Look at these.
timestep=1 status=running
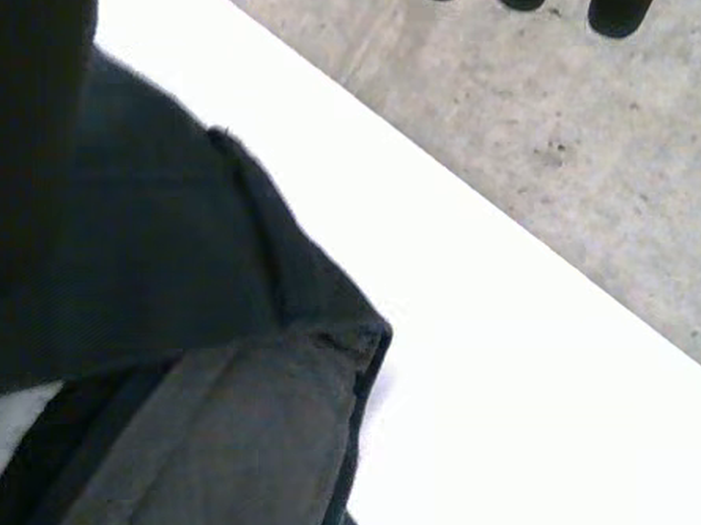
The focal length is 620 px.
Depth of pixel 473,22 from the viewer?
21.9 inches
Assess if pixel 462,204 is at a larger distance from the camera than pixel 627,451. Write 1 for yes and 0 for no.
1
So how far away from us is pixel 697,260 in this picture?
20.9 inches
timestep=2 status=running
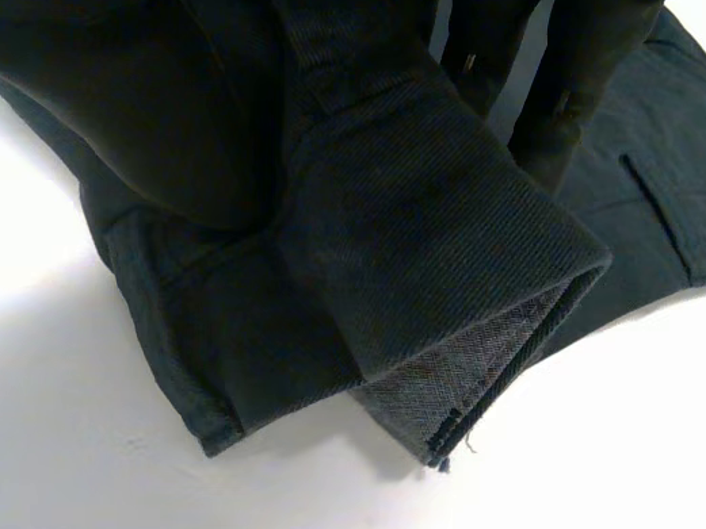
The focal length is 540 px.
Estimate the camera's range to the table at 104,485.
4.6 inches
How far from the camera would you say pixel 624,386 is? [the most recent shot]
8.3 inches
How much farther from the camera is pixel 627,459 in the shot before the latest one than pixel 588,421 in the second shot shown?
5.3 inches
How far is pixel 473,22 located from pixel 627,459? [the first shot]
15.5 inches
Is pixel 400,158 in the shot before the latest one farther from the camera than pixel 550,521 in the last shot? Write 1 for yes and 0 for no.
1
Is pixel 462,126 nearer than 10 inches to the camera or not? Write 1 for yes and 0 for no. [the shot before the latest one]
0
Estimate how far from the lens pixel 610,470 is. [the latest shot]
7.5 inches
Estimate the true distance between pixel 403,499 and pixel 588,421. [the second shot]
3.3 inches
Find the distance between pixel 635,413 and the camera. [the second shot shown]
8.1 inches
